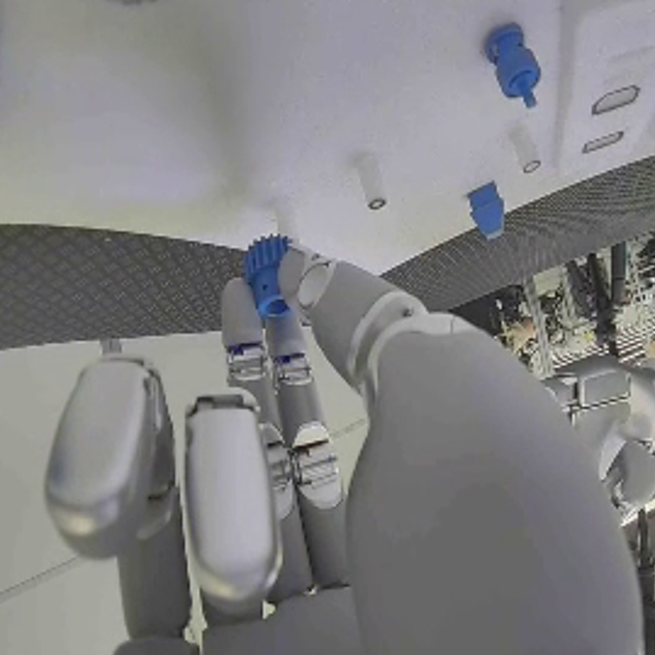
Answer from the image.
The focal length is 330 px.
Prompt: Looking at this photo, what's the depth of point (227, 239) in centimetres? Tell me briefly.
Response: About 16.8 cm from the camera.

Prompt: Which is more close to camera, point (142, 125) or point (558, 217)? Tell me briefly.
Response: Point (142, 125).

Prompt: Check whether the distance from the camera to point (351, 176) exceeds 8 cm.
Response: yes

Prompt: Would point (510, 96) be more than 20 cm from the camera in this shot?
Response: no

Prompt: what's the real distance point (142, 125) to point (149, 122)
(in centimetres) Tell me briefly.
Response: Straight line: 0.2 cm.

Prompt: In three-dimensional space, how far apart are point (351, 176) and point (510, 96) in centimetres? Tell me briefly.
Response: The distance is about 7.7 cm.

